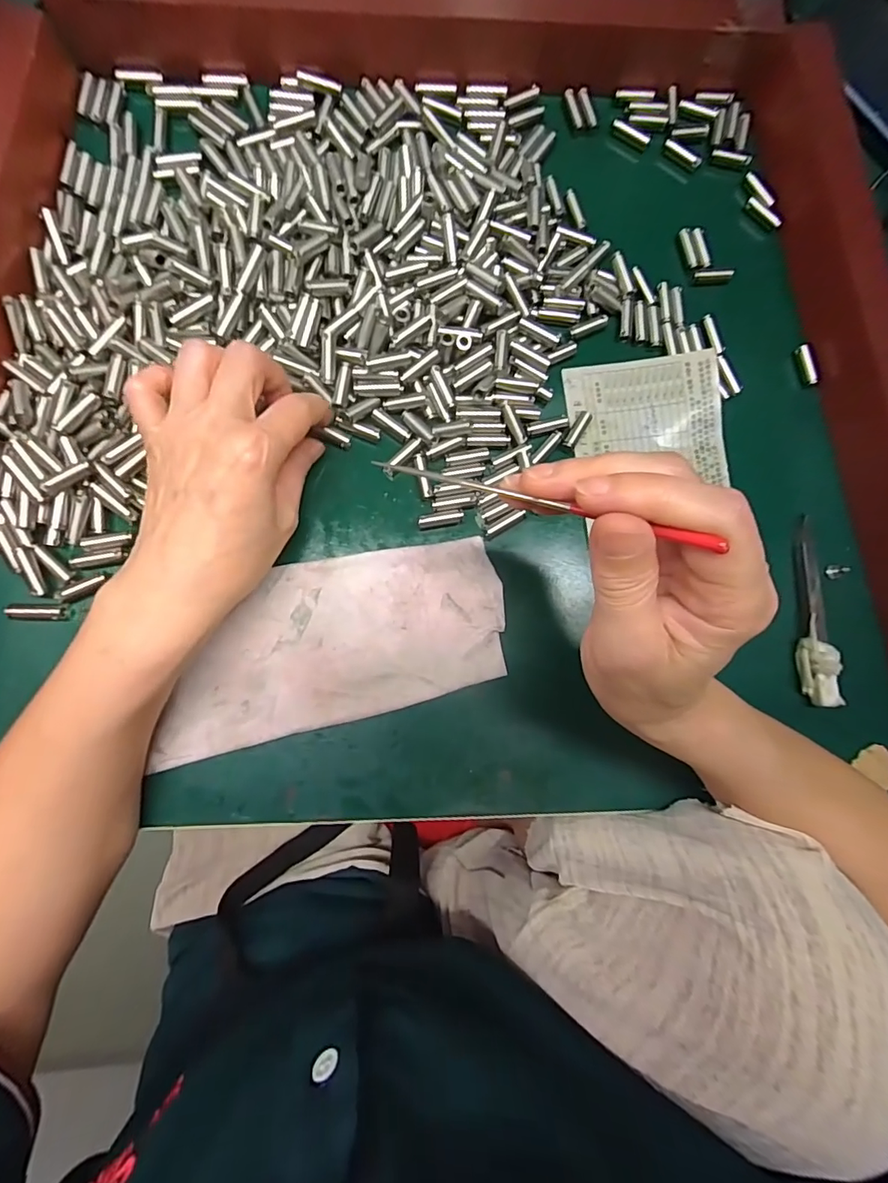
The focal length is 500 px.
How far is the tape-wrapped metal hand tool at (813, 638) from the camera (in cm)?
28.3
